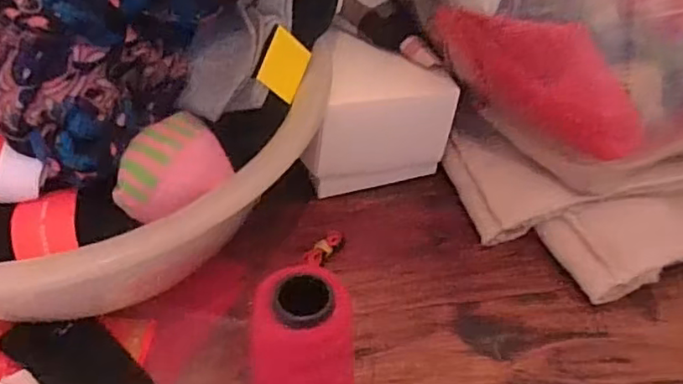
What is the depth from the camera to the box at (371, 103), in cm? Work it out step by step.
Edges: (335, 29), (335, 195)
Real size parallel to the image plane ≈ 11.8 cm
Size in pixels = 195 − 29 = 166 px
Focal length ≈ 620 px
Distance from the camera = focal length × real size / size in pixels = 620 × 11.8 / 166 = 44.1 cm
